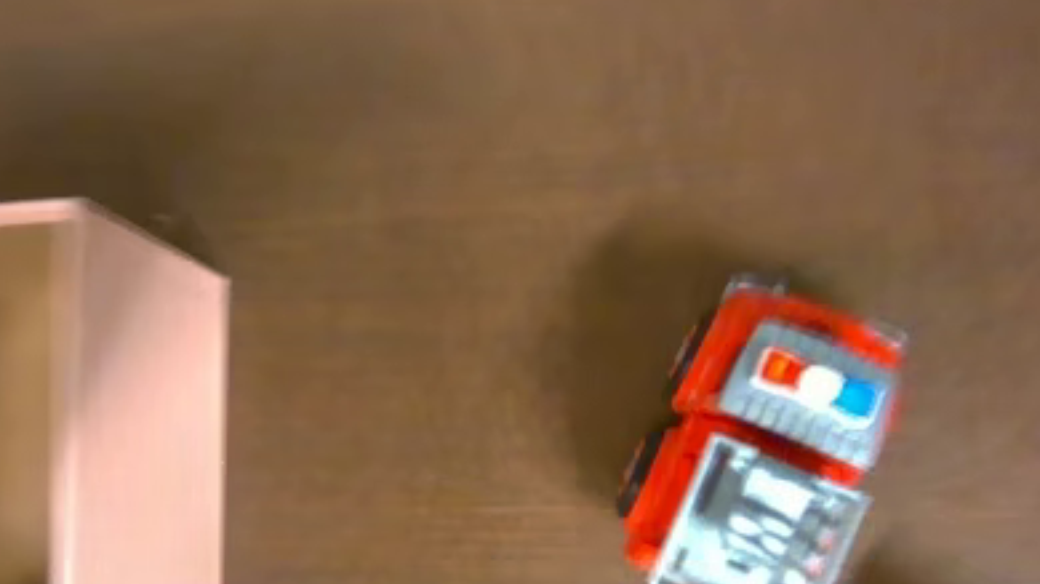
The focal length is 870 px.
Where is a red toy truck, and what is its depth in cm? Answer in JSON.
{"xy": [740, 500], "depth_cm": 21.2}
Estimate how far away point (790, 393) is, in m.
0.221
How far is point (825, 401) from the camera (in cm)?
21.9
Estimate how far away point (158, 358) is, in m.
0.281
